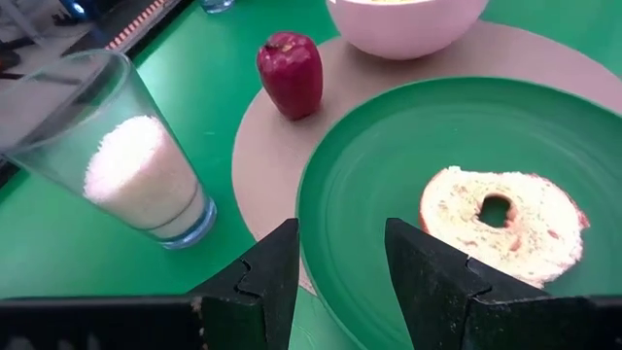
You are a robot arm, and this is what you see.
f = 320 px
farther from camera: the point at <554, 126> or the point at <260, 44>?
(A) the point at <260, 44>
(B) the point at <554, 126>
(A)
Quick one: depth of the point at <179, 195>?
(A) 2.9 centimetres
(B) 23.9 centimetres
(C) 5.8 centimetres
(D) 11.8 centimetres
(B)
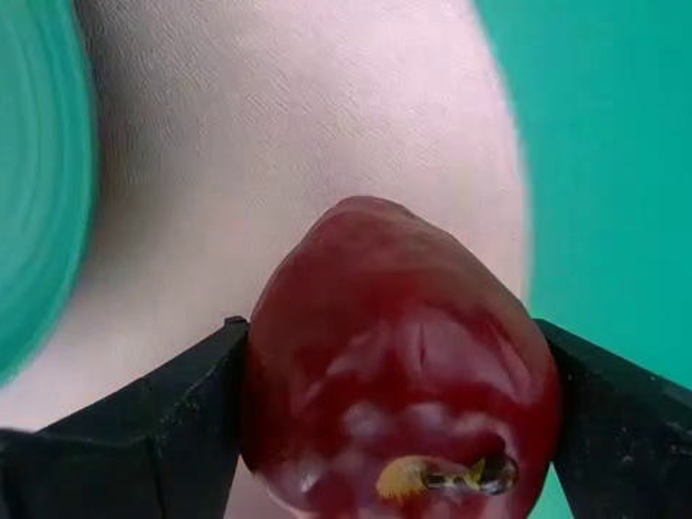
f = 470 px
Quick one: depth of the point at <208, 192>?
(A) 17.4 centimetres
(B) 6.6 centimetres
(C) 10.7 centimetres
(A)
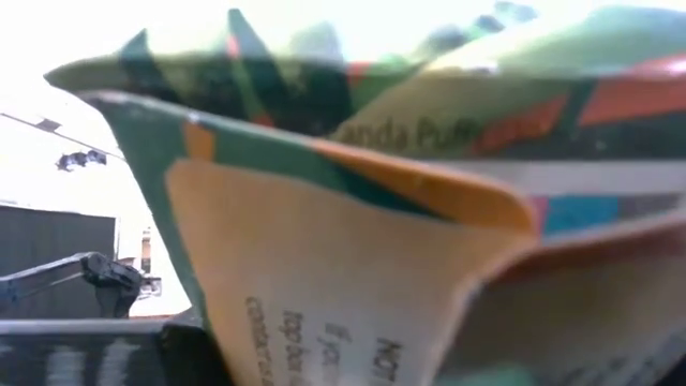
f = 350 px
Quick one: depth of the point at <415, 100>?
(A) 2.3 centimetres
(B) 4.2 centimetres
(B)
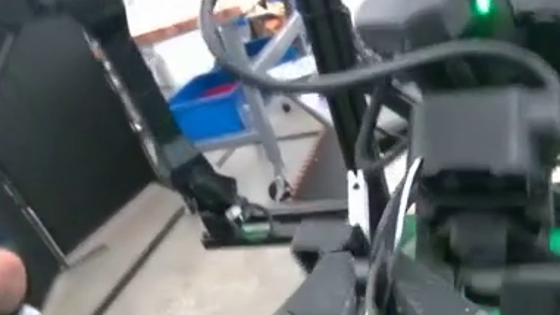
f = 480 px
Quick one: depth of the point at <332, 47>?
(A) 26.2 centimetres
(B) 51.4 centimetres
(B)
